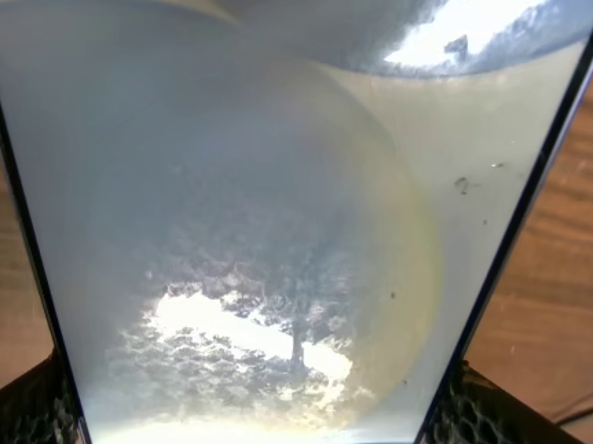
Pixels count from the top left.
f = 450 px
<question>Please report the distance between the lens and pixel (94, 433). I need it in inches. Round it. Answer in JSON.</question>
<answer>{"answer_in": 4}</answer>
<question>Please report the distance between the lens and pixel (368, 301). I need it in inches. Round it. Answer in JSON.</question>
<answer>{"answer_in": 3}</answer>
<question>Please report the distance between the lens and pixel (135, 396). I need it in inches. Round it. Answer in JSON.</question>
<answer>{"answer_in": 3}</answer>
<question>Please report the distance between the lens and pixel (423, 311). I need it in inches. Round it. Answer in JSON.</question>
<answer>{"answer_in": 3}</answer>
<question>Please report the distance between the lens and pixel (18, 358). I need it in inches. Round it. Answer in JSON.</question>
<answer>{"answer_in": 6}</answer>
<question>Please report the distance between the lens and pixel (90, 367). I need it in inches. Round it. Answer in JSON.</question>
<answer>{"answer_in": 3}</answer>
